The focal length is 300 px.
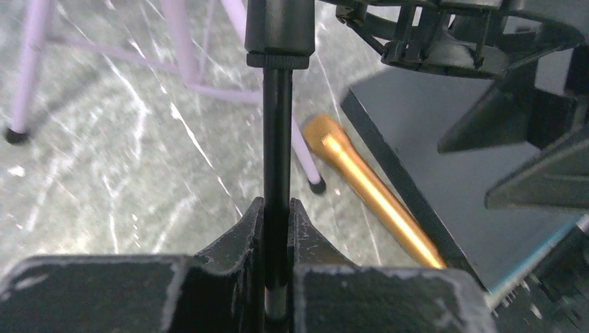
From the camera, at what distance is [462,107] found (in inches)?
16.02

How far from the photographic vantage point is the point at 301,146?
1.019 feet

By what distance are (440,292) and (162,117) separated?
1.295 feet

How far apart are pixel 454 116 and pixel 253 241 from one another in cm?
39.3

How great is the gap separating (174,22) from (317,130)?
0.605 ft

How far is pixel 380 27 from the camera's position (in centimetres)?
14.0

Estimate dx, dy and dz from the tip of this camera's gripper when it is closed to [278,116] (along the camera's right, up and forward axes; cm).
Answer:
(0.1, 3.5, -4.4)

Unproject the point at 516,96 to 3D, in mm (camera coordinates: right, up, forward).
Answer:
(191, 62, 254)

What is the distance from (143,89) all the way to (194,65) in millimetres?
103

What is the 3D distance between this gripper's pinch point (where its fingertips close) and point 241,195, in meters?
0.219

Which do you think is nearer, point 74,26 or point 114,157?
point 114,157

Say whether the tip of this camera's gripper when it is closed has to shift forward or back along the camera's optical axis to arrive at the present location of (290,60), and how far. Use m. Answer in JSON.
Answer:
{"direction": "back", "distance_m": 0.051}

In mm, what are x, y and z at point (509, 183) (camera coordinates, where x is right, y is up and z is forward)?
(137, -10, 189)

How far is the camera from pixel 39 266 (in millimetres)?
34

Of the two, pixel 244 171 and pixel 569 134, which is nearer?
pixel 569 134

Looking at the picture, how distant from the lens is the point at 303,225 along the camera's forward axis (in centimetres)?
10.4

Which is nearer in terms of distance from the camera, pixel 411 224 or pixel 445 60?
pixel 445 60

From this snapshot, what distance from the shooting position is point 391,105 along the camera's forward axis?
0.386 meters

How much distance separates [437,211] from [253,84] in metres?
0.286

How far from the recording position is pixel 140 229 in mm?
328

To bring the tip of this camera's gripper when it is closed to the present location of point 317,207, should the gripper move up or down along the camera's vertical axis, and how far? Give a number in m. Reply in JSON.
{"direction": "down", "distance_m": 0.031}

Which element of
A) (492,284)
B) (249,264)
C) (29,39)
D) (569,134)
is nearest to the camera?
(249,264)

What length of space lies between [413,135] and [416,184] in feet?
0.210

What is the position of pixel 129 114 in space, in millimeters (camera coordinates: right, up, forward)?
(-203, 67, 369)

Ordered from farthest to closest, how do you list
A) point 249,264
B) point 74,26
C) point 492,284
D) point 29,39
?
point 74,26
point 492,284
point 29,39
point 249,264

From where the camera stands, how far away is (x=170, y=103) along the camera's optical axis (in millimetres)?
383

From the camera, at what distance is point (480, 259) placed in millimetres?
339
